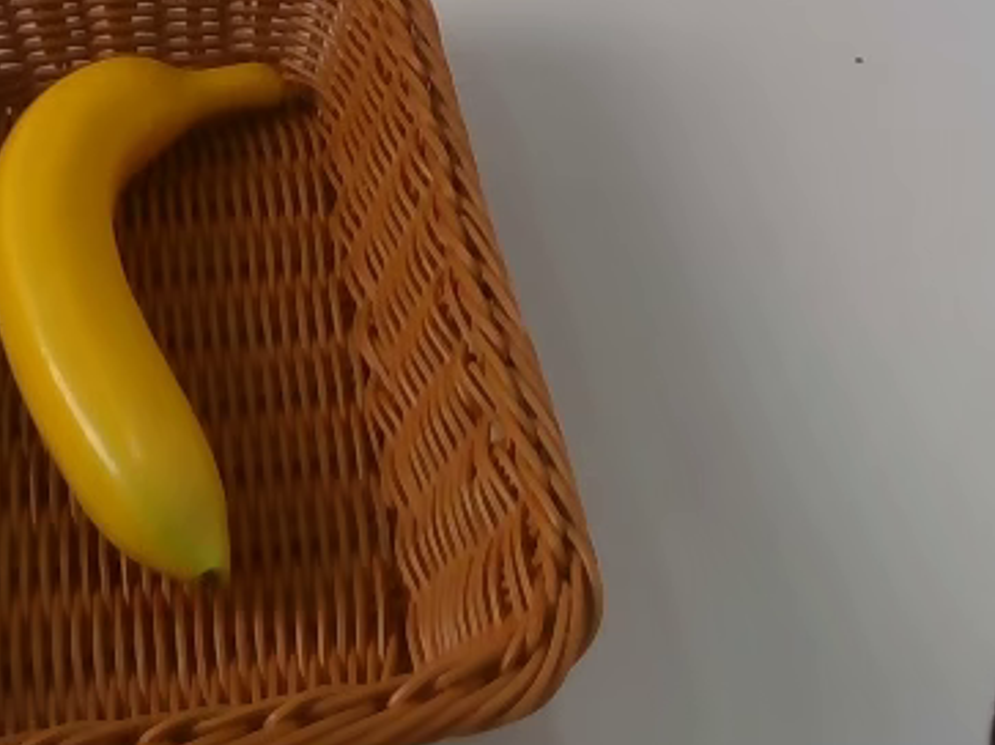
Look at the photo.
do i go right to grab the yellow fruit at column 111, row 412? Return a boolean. False
